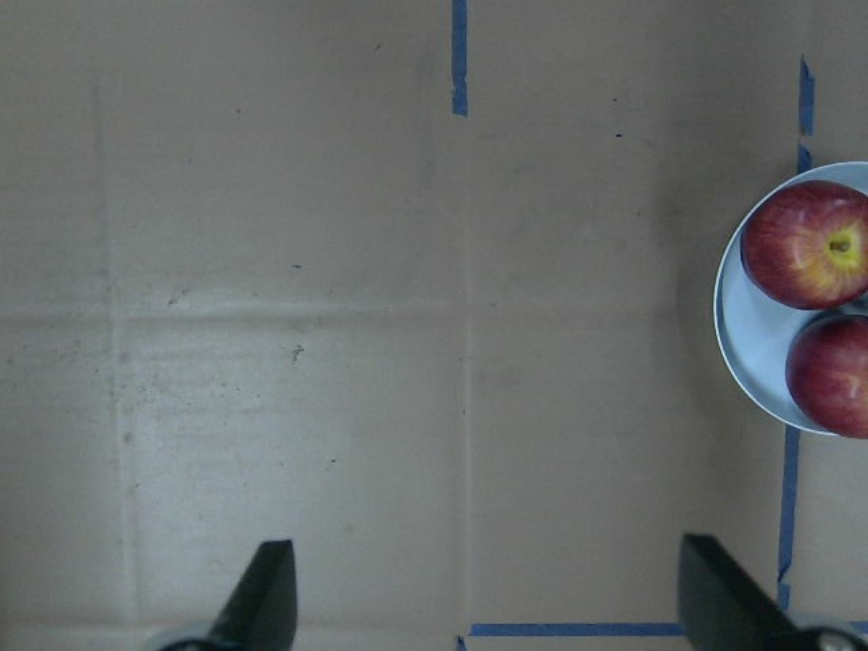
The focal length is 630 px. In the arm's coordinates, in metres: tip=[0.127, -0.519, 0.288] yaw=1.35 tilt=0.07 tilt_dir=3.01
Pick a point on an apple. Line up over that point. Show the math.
Apple: at (806, 236)
Going straight down, the gripper lands at: (460, 397)
Gap right in the image ≈ 0.198 m
Gap up in the image ≈ 0.100 m
Image right, in the arm's axes = (cos(yaw), sin(yaw)) = (cos(1.35), sin(1.35)) = (0.219, 0.976)
Image up, in the arm's axes = (-sin(yaw), cos(yaw)) = (-0.976, 0.219)
Move = gap right · image right + gap up · image up = 0.198 · (0.219, 0.976) + 0.100 · (-0.976, 0.219) = (-0.054, 0.215) m
Goal = tip + move = (0.127, -0.519) + (-0.054, 0.215) = (0.073, -0.304) m
Length of the move = √((-0.054)² + 0.215²) = 0.222 m
Lined up before moving (within 0.02 m)? 0.222 ≥ 0.02, so no
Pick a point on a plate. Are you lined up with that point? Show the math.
Plate: at (754, 326)
Going straight down, the gripper lands at: (460, 397)
Gap right in the image ≈ 0.200 m
Gap up in the image ≈ 0.047 m
Image right, in the arm's axes = (cos(yaw), sin(yaw)) = (cos(1.35), sin(1.35)) = (0.219, 0.976)
Image up, in the arm's axes = (-sin(yaw), cos(yaw)) = (-0.976, 0.219)
Move = gap right · image right + gap up · image up = 0.200 · (0.219, 0.976) + 0.047 · (-0.976, 0.219) = (-0.002, 0.205) m
Goal = tip + move = (0.127, -0.519) + (-0.002, 0.205) = (0.125, -0.314) m
Length of the move = √((-0.002)² + 0.205²) = 0.205 m
Lined up (within 0.02 m)? 0.205 ≥ 0.02, so no
